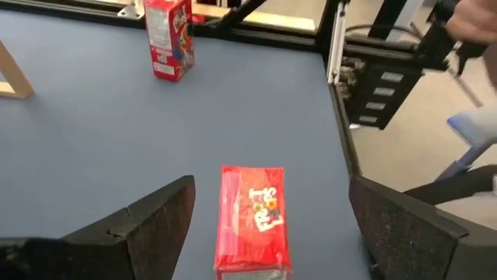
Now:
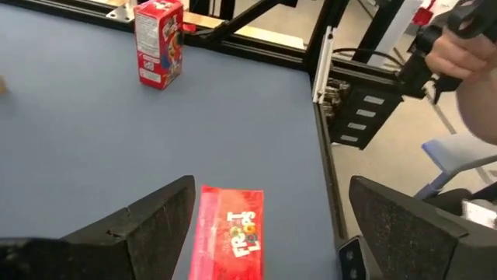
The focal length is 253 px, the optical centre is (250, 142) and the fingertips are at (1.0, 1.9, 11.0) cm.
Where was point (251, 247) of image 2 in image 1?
[274, 221]
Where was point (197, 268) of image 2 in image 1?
[223, 243]
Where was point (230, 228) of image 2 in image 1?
[252, 204]
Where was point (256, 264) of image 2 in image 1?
[280, 237]
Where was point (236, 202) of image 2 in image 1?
[257, 180]
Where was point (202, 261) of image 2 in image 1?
[227, 236]
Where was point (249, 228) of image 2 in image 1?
[271, 203]
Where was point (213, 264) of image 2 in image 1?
[237, 239]
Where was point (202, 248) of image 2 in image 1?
[226, 224]
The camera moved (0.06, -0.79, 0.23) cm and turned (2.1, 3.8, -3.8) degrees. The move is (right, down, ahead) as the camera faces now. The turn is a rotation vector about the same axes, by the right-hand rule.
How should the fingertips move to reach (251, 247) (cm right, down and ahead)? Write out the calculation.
Match in image 1: (274, 221)
Lens distortion: small
With the camera's turn undone = (274, 221) rotated by (-2.1, -3.8, 3.8) degrees = (252, 232)
Shift in y = 232 - 247 = -15 px
Pixels from centre = 232 - 142 = 90 px
Depth = (focal length * move down - pixels from centre * move ahead) / shift = (253 * (-0.79) - 90 * 0.23) / (-15) = (-199.87 - 20.7) / (-15) = -220.57 / (-15) = 14.7 cm
Right of the camera = (x - centre x) * depth / focal length = (251 - 250) * 14.7 / 253 = 0.1 cm
Down from the camera = (y - centre y) * depth / focal length = (247 - 142) * 14.7 / 253 = 6.1 cm
Offset = (right, down, depth) - fingertips = (0.1, 6.1, 14.7) - (1.0, 1.9, 11.0) = (-0.9, 4.2, 3.7) cm
Is that point where the fingertips would close? no
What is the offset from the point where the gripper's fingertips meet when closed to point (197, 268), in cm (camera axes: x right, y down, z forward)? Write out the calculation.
Match in image 1: (223, 243)
Lens distortion: small
With the camera's turn undone = (223, 243) rotated by (-2.1, -3.8, 3.8) degrees = (198, 252)
Shift in y = 252 - 268 = -16 px
Pixels from centre = 252 - 142 = 110 px
Depth = (focal length * move down - pixels from centre * move ahead) / shift = (253 * (-0.79) - 110 * 0.23) / (-16) = (-199.87 - 25.3) / (-16) = -225.17 / (-16) = 14.1 cm
Right of the camera = (x - centre x) * depth / focal length = (197 - 250) * 14.1 / 253 = -3.0 cm
Down from the camera = (y - centre y) * depth / focal length = (268 - 142) * 14.1 / 253 = 7.0 cm
Offset = (right, down, depth) - fingertips = (-3.0, 7.0, 14.1) - (1.0, 1.9, 11.0) = (-4.0, 5.1, 3.1) cm
Is that point where the fingertips would close? no
